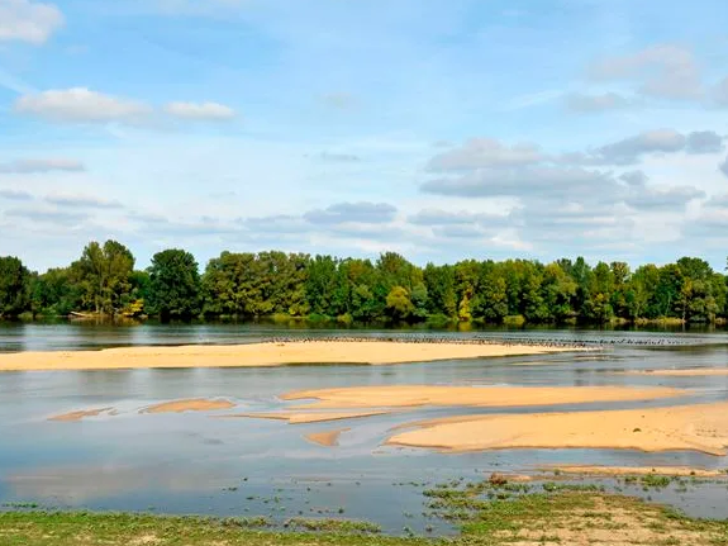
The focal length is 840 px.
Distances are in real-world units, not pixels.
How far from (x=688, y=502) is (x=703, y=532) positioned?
10.2 ft

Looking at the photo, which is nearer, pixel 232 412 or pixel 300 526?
pixel 300 526

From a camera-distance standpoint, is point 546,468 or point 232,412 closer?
point 546,468

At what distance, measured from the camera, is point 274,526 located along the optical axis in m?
16.2

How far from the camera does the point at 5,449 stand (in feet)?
85.0

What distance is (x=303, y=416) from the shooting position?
32560 mm

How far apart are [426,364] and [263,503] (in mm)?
42480

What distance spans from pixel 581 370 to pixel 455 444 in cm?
2989

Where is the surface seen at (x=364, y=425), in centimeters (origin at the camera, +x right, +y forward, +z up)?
(0, 3032, -552)

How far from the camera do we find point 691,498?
1816cm

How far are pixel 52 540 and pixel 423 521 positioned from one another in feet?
22.6

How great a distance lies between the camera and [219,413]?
111ft

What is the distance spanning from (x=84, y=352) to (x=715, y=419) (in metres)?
52.2

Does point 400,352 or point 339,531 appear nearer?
point 339,531

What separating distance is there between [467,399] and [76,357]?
1433 inches

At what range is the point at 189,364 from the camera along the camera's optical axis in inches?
2332

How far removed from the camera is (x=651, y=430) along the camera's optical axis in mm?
27825

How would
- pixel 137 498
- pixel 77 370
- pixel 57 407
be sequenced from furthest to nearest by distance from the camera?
pixel 77 370 > pixel 57 407 > pixel 137 498

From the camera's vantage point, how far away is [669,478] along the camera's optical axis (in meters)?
20.3

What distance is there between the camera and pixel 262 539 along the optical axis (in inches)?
586

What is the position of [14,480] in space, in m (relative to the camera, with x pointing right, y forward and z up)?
(-8.81, 21.15, -5.24)

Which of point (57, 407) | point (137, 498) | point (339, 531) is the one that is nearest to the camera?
point (339, 531)

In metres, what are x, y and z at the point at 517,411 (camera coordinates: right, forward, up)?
(6.15, 33.55, -5.55)
